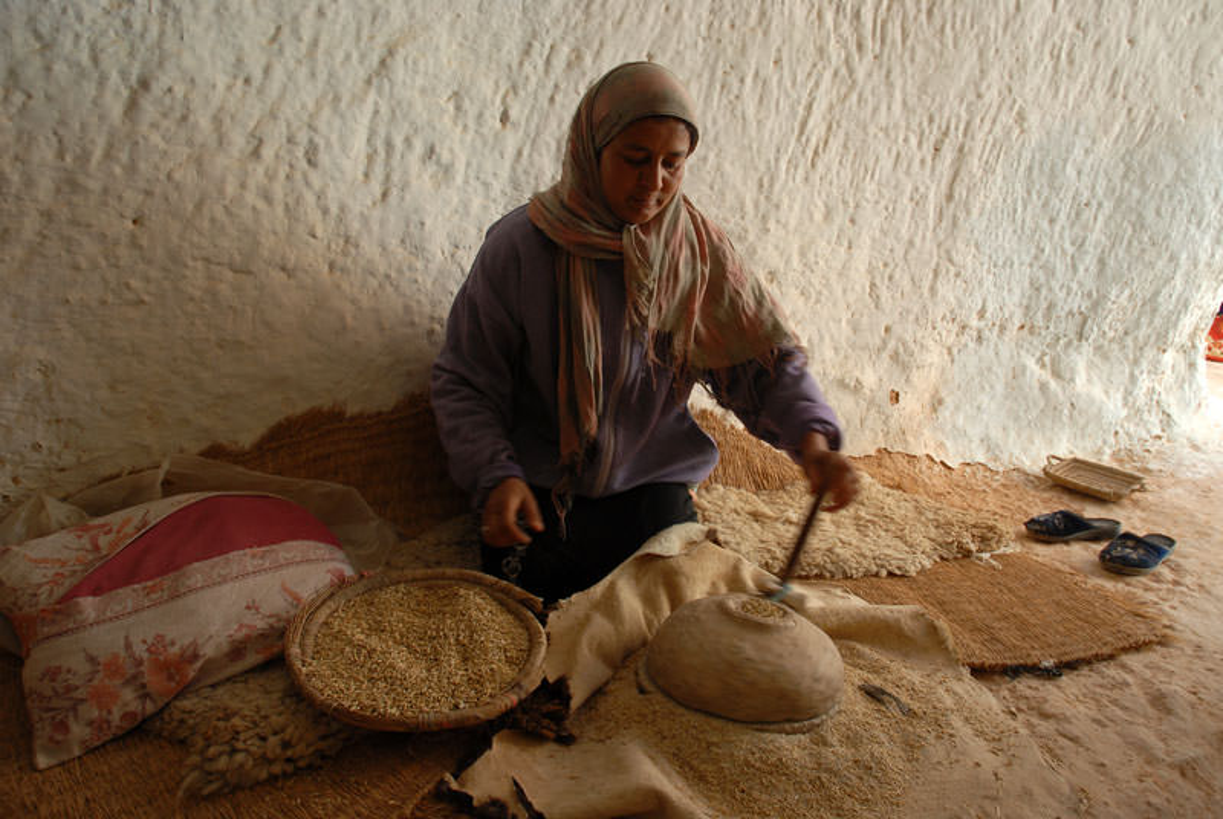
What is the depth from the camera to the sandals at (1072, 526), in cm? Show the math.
Edges: (1023, 526), (1121, 526)
Actual size across the view: about 32.8 cm
Apparent size = 1121 - 1023 = 98 px
Focal length: about 760 px
Depth = focal length * actual size / apparent size = 760 * 32.8 / 98 = 254.4 cm
